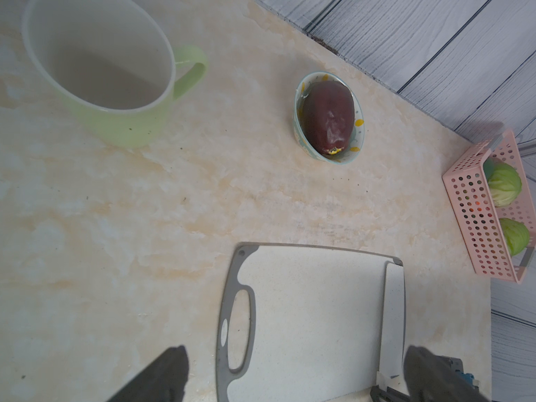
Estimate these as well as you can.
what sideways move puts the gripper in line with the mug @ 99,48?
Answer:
Left 15.0cm.
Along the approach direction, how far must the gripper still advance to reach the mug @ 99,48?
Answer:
16.2cm.
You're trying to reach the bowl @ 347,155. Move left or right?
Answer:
Right.
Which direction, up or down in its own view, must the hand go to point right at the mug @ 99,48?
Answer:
Up.
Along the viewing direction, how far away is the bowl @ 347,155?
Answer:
34.0cm.
